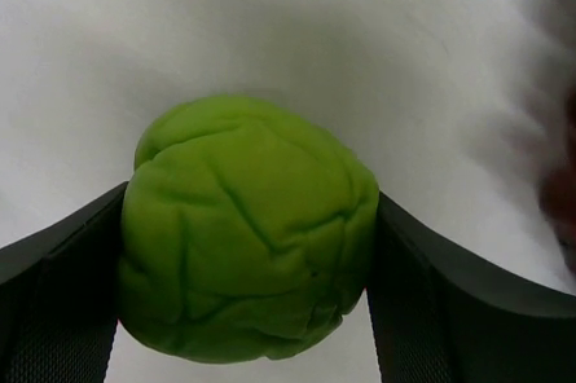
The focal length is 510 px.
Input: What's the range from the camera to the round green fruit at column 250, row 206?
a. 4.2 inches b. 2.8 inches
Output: a
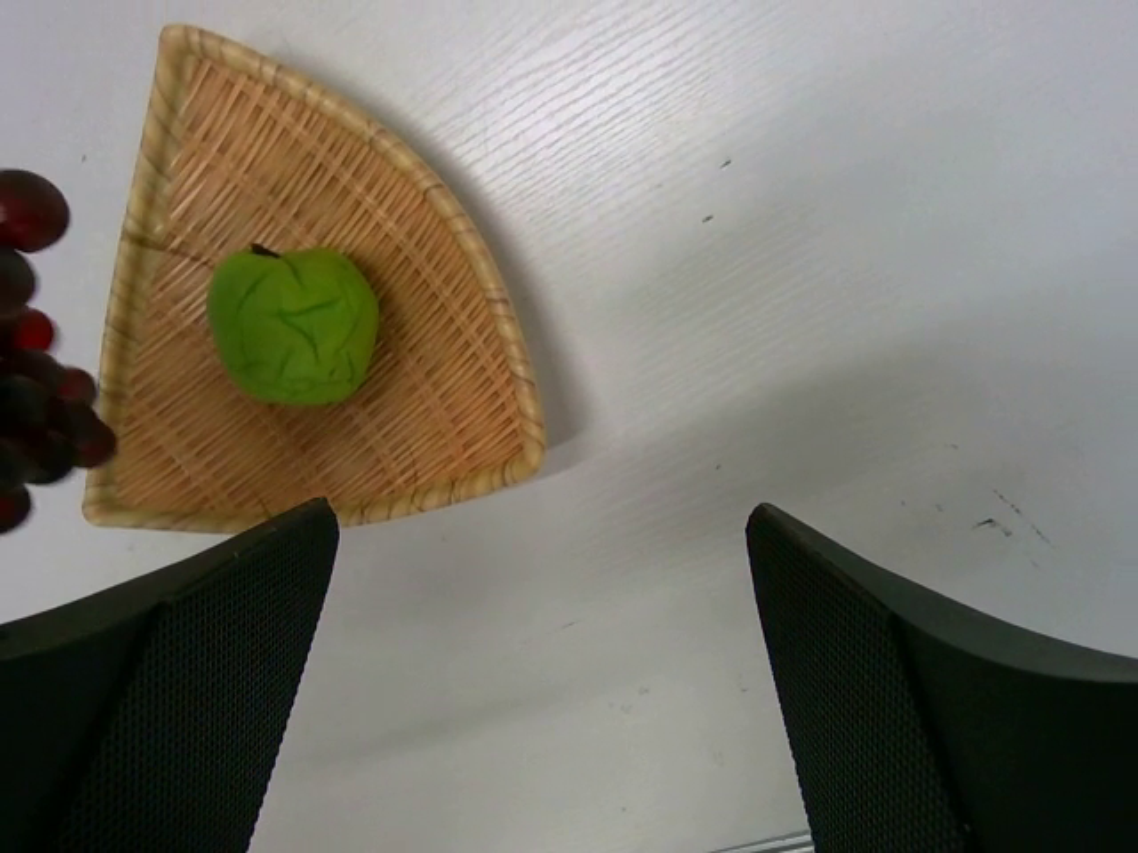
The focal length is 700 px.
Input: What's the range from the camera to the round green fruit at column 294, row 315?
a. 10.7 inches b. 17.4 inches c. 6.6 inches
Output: a
